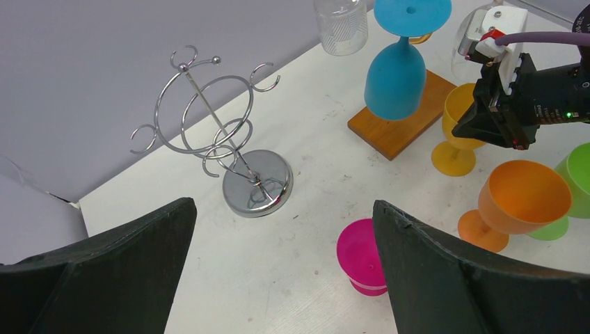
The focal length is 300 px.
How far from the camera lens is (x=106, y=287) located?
0.260 ft

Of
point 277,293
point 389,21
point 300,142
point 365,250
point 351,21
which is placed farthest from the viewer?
point 300,142

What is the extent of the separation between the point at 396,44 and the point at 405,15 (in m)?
0.058

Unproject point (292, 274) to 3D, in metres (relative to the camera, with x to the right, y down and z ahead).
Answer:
(-0.001, 0.182, 0.528)

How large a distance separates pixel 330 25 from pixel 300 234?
352 mm

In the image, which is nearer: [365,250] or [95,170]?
[365,250]

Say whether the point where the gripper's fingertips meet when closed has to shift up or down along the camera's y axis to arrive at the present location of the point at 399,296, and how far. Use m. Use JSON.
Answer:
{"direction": "down", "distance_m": 0.030}

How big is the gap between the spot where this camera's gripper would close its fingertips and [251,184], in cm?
46.6

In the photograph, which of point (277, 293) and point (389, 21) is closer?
point (389, 21)

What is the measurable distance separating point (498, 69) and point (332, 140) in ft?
1.178

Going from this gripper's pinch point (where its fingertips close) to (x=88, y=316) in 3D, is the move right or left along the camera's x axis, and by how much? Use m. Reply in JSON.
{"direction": "left", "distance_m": 0.045}

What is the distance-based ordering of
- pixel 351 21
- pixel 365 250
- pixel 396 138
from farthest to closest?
pixel 396 138
pixel 365 250
pixel 351 21

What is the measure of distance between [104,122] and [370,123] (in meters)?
0.545

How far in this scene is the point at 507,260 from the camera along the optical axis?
7.6cm

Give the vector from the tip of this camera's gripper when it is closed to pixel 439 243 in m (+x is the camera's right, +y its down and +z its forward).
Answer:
(0.048, 0.005, -0.061)

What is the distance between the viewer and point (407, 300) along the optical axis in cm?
10.3

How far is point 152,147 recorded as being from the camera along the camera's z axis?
72.3 centimetres

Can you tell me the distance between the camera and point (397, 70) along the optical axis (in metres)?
0.370

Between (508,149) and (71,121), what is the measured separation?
825mm

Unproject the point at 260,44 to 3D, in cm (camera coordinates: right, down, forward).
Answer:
(-7.6, -29.3, 69.8)

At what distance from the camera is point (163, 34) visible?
556mm

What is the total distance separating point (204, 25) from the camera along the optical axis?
58.8 cm

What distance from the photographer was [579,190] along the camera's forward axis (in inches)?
13.50

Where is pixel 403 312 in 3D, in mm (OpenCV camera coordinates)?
(39, 50, 107)

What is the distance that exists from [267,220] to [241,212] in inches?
2.09

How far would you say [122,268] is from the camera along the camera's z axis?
0.087m

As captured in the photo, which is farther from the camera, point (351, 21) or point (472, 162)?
point (472, 162)
